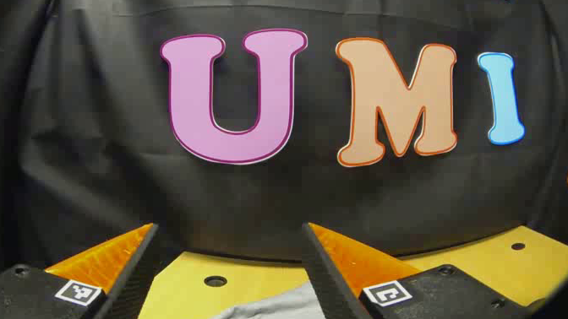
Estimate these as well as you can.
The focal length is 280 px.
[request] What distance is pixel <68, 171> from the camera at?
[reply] 51.9 centimetres
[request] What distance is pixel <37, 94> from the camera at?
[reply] 45.6 centimetres
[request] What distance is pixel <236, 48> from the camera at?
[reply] 53.4 centimetres
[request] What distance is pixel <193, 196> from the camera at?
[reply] 58.5 centimetres
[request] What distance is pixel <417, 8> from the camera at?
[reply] 54.1 centimetres
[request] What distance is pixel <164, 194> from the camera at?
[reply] 58.3 centimetres
